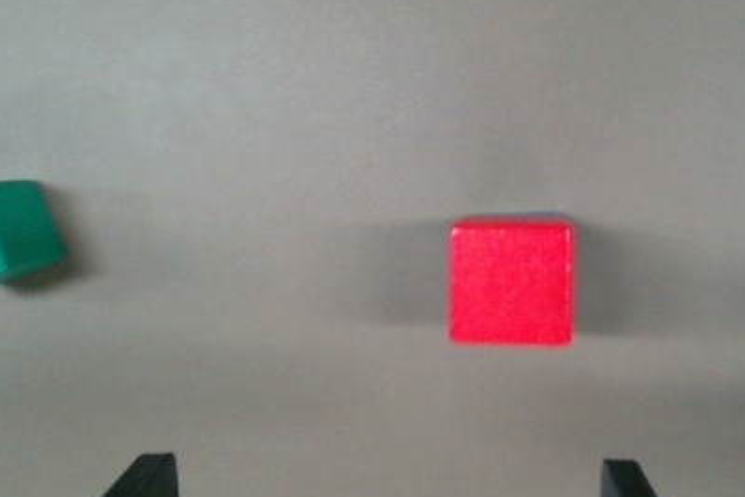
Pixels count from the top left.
From where the picture was taken, the red block at pixel (507, 263) is about 30 centimetres away.
The red block at pixel (507, 263) has a width of 5 centimetres.
